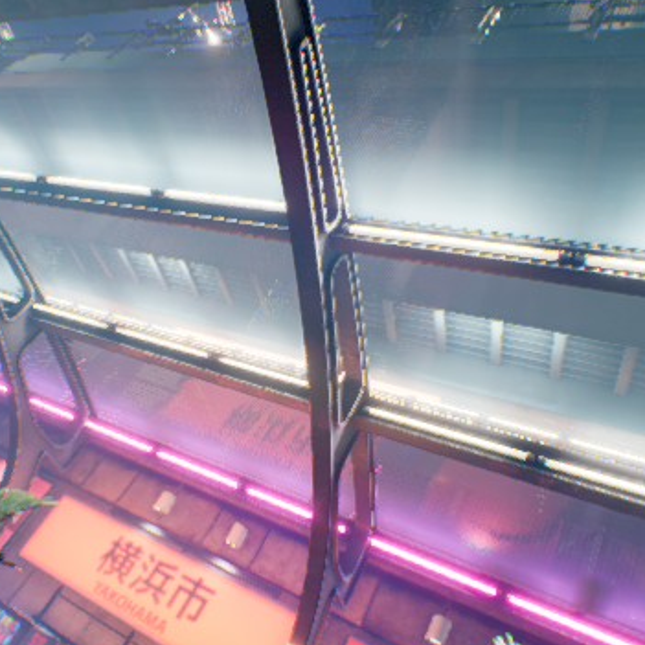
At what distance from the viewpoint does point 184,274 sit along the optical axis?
24696mm

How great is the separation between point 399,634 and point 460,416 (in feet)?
36.2

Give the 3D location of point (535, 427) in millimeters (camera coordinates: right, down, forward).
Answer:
(6480, 3323, 18710)

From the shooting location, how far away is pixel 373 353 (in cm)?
2077

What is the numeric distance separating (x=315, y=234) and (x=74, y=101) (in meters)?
18.0

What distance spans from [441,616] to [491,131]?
10815 mm

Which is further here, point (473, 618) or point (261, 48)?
point (473, 618)

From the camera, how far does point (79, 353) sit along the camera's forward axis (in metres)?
32.1

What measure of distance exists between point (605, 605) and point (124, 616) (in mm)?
8436

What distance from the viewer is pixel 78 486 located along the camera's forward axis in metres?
13.2

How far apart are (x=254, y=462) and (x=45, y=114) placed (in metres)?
16.6

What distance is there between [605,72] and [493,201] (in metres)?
3.64

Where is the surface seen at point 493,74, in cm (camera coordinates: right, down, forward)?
(375, -550, 1418)

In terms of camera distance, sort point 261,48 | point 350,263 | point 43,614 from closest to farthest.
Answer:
point 261,48
point 350,263
point 43,614

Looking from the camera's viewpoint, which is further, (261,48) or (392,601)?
(392,601)

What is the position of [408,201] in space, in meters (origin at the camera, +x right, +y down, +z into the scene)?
(2.30, -3.28, 16.97)

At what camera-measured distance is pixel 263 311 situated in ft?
76.3

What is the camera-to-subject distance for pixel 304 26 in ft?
17.4

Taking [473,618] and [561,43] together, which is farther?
[561,43]

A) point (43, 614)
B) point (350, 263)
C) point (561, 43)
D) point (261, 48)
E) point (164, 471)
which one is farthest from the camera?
point (561, 43)

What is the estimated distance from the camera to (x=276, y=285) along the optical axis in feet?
73.3

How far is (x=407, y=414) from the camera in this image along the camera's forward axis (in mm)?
8205

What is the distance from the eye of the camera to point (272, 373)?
880 centimetres
